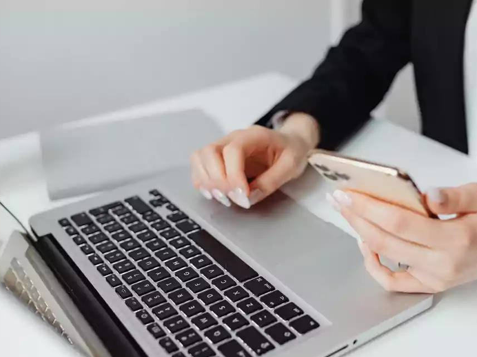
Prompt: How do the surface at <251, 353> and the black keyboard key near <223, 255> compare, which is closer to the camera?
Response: The surface at <251, 353>.

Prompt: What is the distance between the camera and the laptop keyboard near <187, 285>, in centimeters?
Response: Around 82.8 centimeters.

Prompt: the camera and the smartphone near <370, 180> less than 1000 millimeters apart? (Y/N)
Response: Y.

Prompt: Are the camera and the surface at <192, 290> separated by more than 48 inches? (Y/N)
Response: N.

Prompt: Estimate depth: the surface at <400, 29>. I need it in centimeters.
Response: Around 124.0 centimeters.

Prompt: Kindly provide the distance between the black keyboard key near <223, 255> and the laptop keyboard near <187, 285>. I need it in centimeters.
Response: Around 6.2 centimeters.

